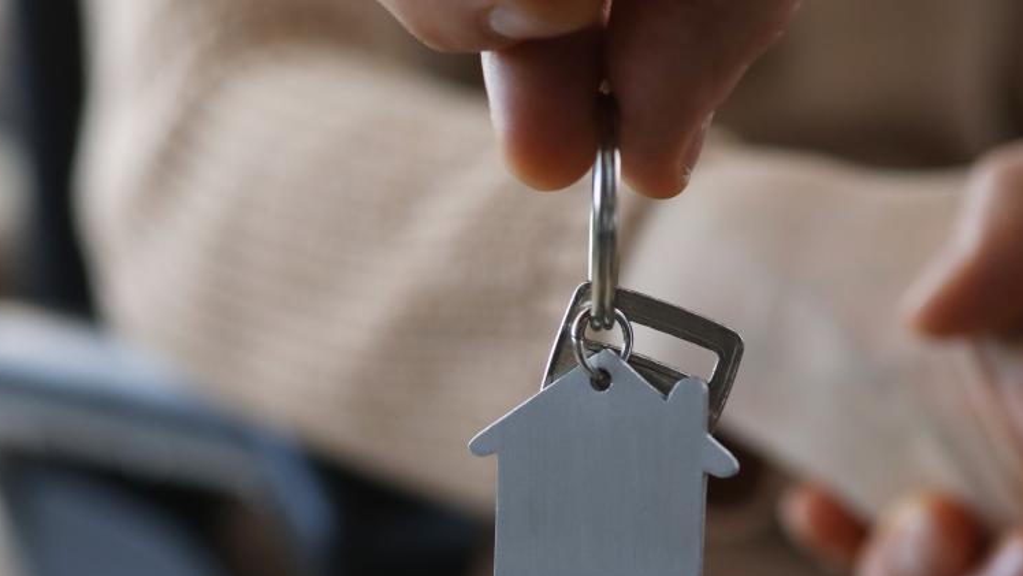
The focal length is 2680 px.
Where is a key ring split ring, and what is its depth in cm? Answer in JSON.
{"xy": [603, 218], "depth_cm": 30.8}
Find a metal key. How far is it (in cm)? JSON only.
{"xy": [607, 311], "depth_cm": 31.5}
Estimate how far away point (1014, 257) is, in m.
0.426
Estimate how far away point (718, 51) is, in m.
0.296
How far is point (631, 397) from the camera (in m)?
0.308
